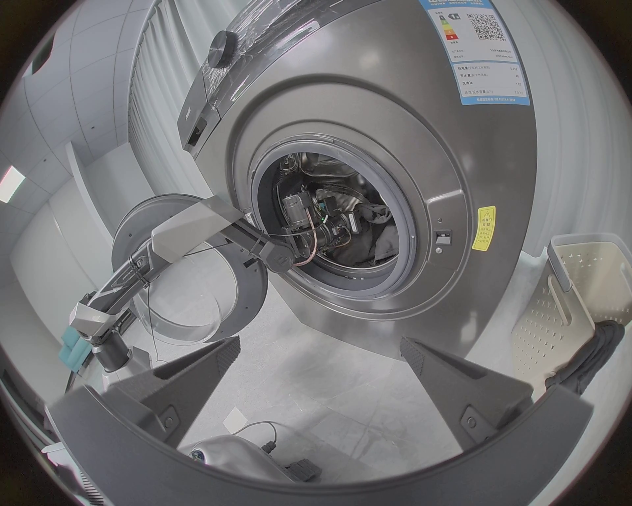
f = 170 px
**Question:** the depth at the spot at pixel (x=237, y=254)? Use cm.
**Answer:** Roughly 39.4 centimetres

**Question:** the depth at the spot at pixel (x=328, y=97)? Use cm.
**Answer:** Roughly 14.2 centimetres

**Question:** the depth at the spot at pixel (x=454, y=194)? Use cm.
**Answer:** Roughly 13.9 centimetres

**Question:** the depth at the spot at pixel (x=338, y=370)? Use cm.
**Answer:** Roughly 50.9 centimetres

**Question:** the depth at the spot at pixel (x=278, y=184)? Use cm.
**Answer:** Roughly 35.4 centimetres

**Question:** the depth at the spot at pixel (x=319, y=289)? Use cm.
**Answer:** Roughly 42.3 centimetres

